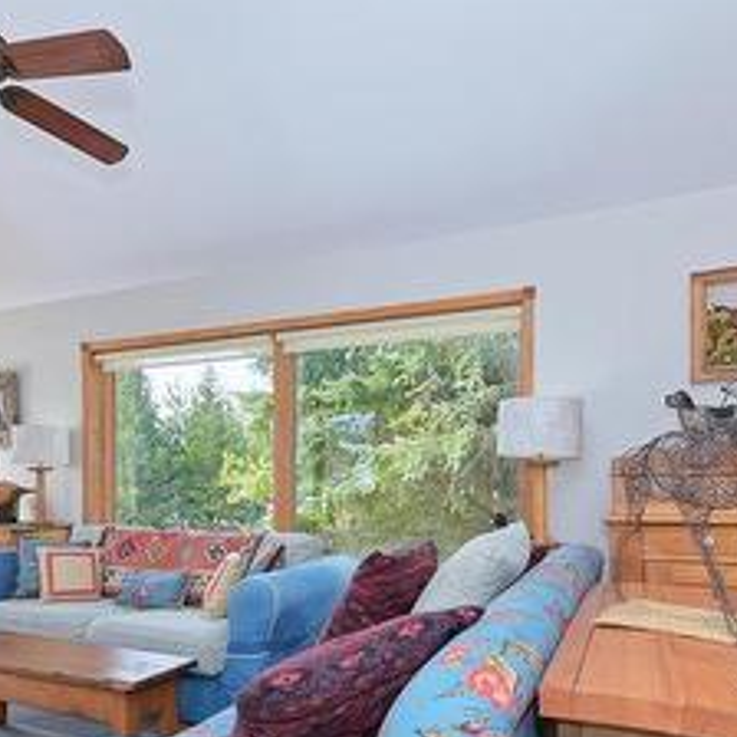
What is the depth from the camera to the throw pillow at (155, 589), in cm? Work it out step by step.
Edges: (116, 592), (186, 592)
True size across the line of sight: about 35.8 cm
Size in pixels = 186 - 116 = 70 px
Focal length: about 740 px
Depth = focal length * true size / size in pixels = 740 * 35.8 / 70 = 378.5 cm
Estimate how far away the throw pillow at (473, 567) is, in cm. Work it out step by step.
Edges: (415, 614), (528, 529)
True size across the line of sight: about 41.0 cm
Size in pixels = sqrt((528 - 415)^2 + (614 - 529)^2) = 141 px
Depth = focal length * true size / size in pixels = 740 * 41.0 / 141 = 215.2 cm
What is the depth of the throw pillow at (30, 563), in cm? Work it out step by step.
Edges: (32, 536), (25, 598)
True size across the line of sight: about 34.9 cm
Size in pixels = sqrt((32 - 25)^2 + (598 - 536)^2) = 62 px
Depth = focal length * true size / size in pixels = 740 * 34.9 / 62 = 416.5 cm
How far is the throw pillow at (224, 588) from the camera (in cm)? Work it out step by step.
Edges: (239, 552), (209, 614)
True size across the line of sight: about 33.6 cm
Size in pixels = sqrt((239 - 209)^2 + (614 - 552)^2) = 69 px
Depth = focal length * true size / size in pixels = 740 * 33.6 / 69 = 360.3 cm
